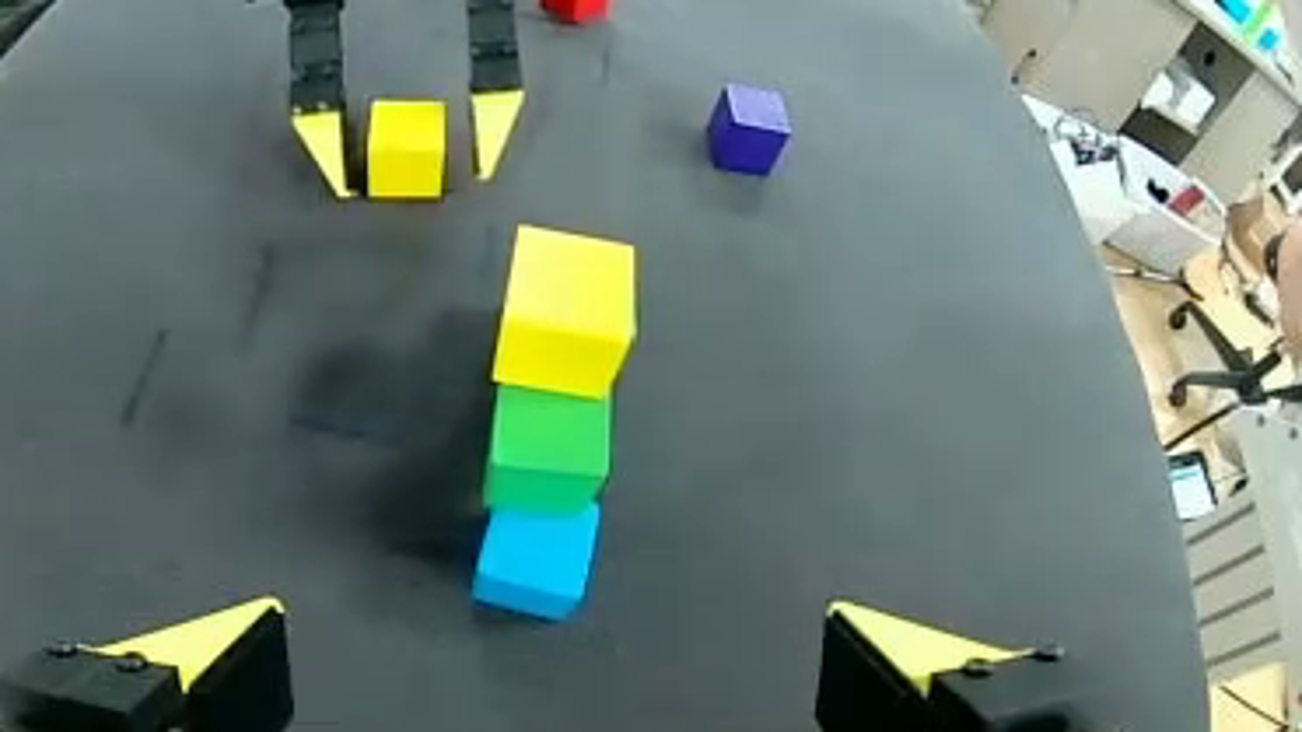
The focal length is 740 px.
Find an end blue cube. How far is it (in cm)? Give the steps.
Pixel: (537, 558)
Endpoints: (485, 544), (588, 564)
Span in the image = √((588 − 485)² + (564 − 544)²) = 105 px
Real span ≈ 3.0 cm
Depth = focal length × real span / span in the image = 740 × 3.0 / 105 = 21.1 cm
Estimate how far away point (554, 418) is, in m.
0.19
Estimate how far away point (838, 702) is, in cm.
9.5
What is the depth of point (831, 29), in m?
0.46
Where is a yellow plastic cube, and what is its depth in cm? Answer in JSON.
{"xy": [404, 127], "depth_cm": 28.5}
